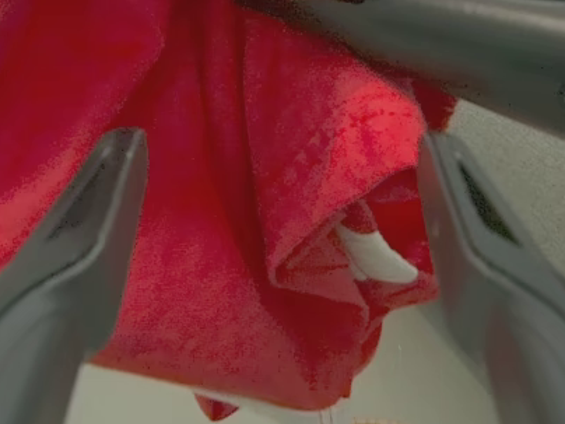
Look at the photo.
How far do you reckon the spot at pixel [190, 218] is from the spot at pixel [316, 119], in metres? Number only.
0.033
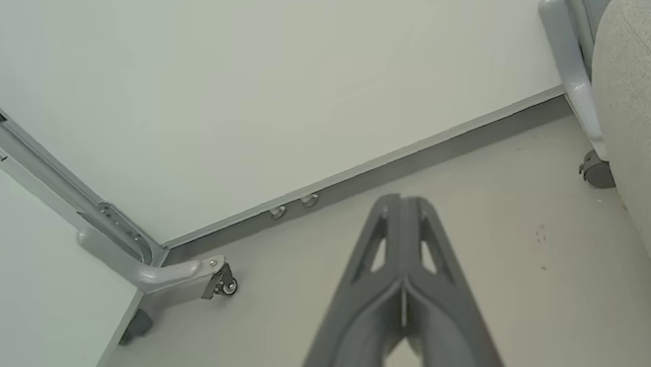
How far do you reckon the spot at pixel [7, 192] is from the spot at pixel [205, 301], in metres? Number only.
0.414
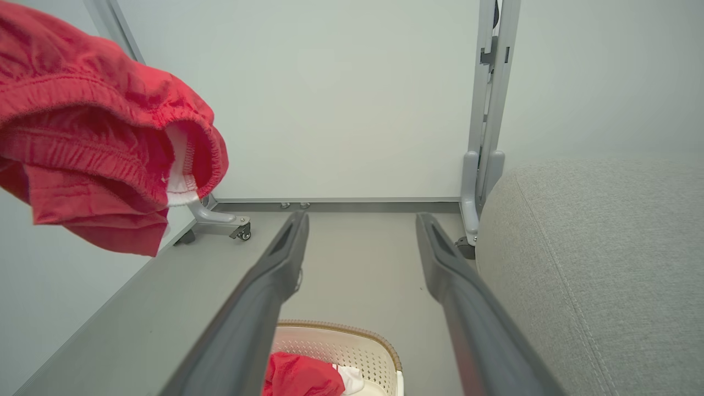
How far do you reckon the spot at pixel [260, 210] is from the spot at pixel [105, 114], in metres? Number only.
1.001
